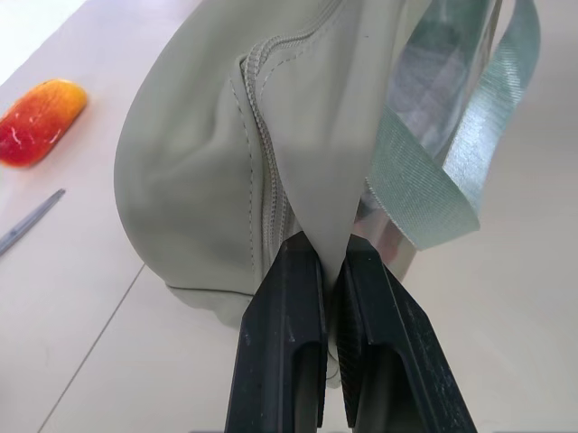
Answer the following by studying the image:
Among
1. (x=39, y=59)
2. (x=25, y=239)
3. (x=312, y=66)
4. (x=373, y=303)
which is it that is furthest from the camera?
(x=39, y=59)

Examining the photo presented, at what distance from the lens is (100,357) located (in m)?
0.23

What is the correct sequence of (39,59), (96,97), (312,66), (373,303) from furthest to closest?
(39,59) → (96,97) → (312,66) → (373,303)

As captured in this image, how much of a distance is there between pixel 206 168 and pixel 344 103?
0.04 meters

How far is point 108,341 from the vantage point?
0.24 m

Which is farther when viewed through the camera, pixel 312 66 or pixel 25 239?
pixel 25 239

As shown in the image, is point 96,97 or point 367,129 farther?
point 96,97

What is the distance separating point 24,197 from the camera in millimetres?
347

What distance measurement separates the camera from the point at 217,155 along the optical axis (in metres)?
0.10

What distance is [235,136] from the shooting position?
98 millimetres

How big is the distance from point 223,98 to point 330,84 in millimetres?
34

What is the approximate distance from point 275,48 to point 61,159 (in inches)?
13.94

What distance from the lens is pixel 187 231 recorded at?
11.1 centimetres

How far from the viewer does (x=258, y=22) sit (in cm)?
11.2

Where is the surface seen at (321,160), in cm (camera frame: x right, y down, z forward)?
(0.7, -1.2, 7.5)

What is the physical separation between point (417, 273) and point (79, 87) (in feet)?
1.33

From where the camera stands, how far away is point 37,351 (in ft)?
0.82

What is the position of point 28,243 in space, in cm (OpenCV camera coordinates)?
(-22.9, 2.2, 31.0)

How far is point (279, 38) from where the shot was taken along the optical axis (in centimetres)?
9.6

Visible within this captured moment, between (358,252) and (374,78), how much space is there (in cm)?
3.7

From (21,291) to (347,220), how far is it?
12.34 inches

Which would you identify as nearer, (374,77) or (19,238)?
(374,77)

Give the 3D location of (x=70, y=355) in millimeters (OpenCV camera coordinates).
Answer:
(-148, 94, 240)
